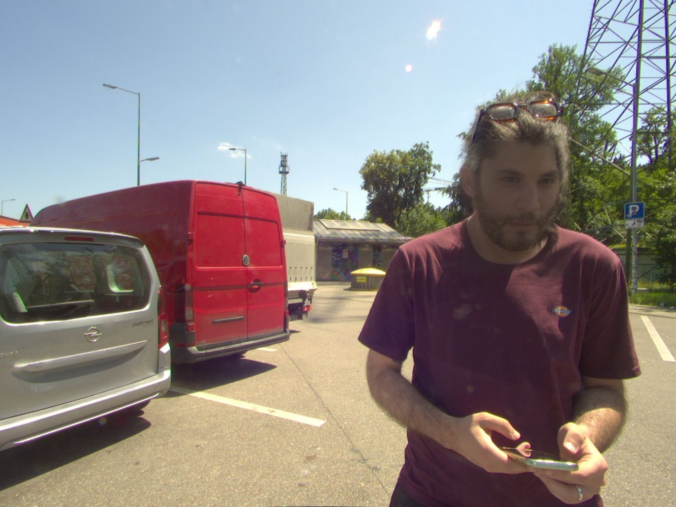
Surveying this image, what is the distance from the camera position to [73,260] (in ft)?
10.4

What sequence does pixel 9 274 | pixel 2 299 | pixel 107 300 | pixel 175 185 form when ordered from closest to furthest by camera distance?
pixel 2 299 → pixel 9 274 → pixel 107 300 → pixel 175 185

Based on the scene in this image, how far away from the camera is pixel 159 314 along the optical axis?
382 cm

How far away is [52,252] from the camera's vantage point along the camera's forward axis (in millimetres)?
2973

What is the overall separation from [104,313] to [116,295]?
296 mm

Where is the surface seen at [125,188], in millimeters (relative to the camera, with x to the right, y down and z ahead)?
(-3138, -878, 5557)

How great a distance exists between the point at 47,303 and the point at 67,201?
4.54 m

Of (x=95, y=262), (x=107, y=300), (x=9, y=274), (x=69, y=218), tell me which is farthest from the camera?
(x=69, y=218)

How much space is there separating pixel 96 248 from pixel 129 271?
409mm

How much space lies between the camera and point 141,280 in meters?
3.70

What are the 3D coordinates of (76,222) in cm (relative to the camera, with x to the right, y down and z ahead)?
(-429, -46, 616)

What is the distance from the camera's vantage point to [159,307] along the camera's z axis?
3.79 metres

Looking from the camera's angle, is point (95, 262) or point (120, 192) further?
point (120, 192)

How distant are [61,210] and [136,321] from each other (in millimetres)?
4514

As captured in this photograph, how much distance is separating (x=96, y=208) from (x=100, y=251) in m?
3.12

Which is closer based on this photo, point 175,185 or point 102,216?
point 175,185

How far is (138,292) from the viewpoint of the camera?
373 cm

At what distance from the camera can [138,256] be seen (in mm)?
3701

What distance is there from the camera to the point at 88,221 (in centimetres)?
601

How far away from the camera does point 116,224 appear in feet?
18.2

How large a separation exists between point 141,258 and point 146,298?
14.1 inches

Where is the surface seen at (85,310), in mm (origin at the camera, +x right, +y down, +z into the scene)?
(-2076, 427, 3070)
